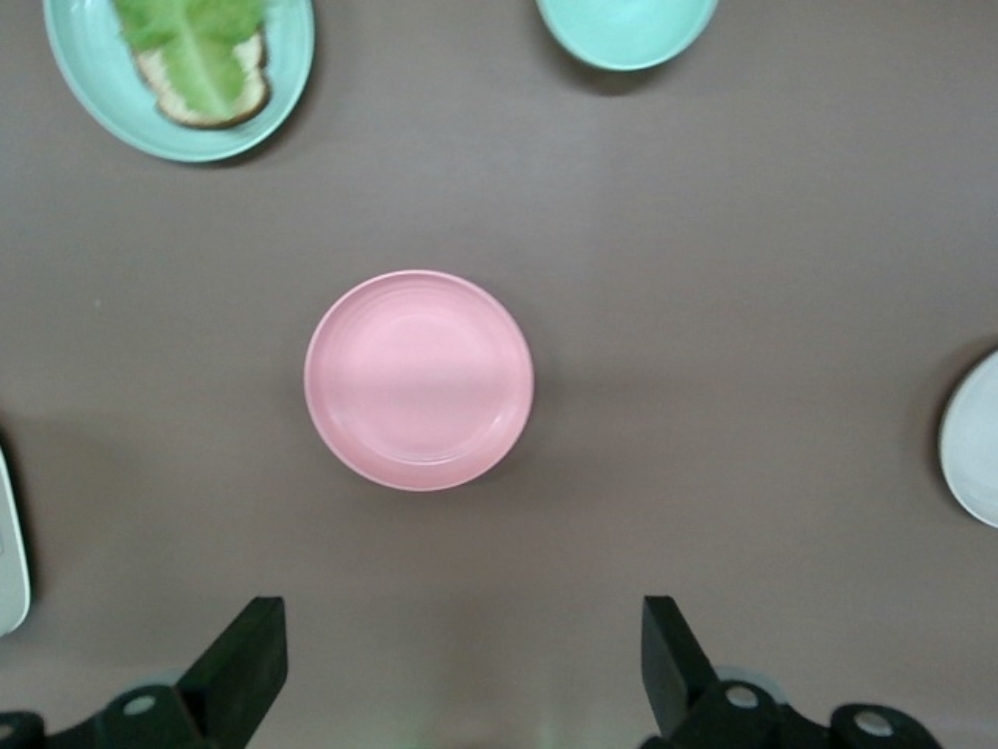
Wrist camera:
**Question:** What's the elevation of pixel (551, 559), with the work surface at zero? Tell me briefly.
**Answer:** Its height is 0.0 centimeters.

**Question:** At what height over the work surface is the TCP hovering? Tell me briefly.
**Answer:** I'd estimate 39.1 centimeters.

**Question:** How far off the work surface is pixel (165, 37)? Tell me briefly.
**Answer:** It's 3.1 centimeters up.

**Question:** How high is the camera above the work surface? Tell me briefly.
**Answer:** It's 53.7 centimeters up.

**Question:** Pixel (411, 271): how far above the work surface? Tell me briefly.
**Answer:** It's 1.9 centimeters up.

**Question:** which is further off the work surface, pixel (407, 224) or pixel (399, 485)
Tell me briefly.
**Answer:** Pixel (399, 485) is higher.

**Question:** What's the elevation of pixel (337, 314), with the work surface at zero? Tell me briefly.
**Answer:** It's 2.0 centimeters up.

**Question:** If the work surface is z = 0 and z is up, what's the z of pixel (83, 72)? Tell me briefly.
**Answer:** Its height is 1.7 centimeters.

